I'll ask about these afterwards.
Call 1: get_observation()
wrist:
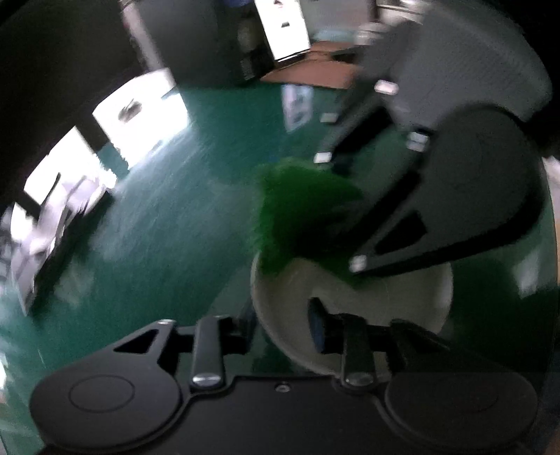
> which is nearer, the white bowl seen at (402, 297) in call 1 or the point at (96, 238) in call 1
Between the white bowl seen at (402, 297) in call 1 and the point at (96, 238) in call 1, the one closer to the camera is the white bowl seen at (402, 297) in call 1.
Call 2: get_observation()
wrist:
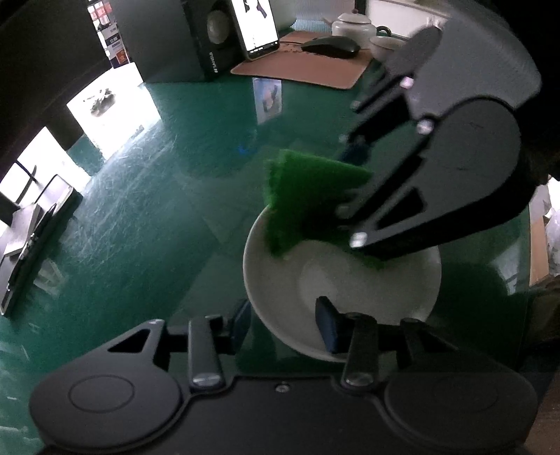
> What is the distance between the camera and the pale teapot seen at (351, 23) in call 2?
By my estimate, the pale teapot seen at (351, 23) in call 2 is 33.2 cm from the camera.
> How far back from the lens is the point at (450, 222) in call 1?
The point at (450, 222) in call 1 sits 6.7 cm from the camera.
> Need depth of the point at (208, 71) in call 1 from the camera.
The point at (208, 71) in call 1 has a depth from the camera of 36.7 cm.
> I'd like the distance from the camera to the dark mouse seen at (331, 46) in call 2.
The camera sees the dark mouse seen at (331, 46) in call 2 at a depth of 33.6 cm.
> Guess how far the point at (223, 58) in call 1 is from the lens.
The point at (223, 58) in call 1 sits 33.2 cm from the camera.
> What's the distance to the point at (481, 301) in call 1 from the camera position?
Seen from the camera, the point at (481, 301) in call 1 lies at a depth of 15.4 cm.
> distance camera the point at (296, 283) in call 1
By my estimate, the point at (296, 283) in call 1 is 16.4 cm from the camera.
